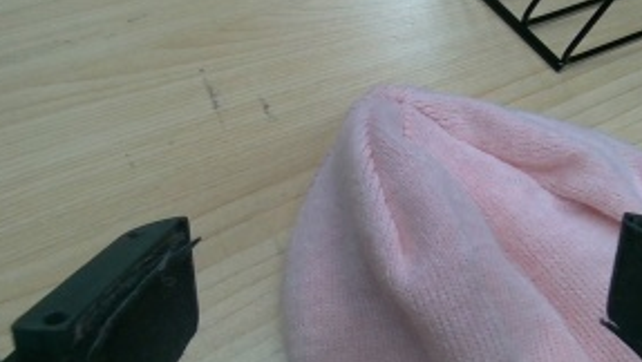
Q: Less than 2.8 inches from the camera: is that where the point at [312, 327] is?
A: No.
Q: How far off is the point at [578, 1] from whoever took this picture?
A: 267 millimetres.
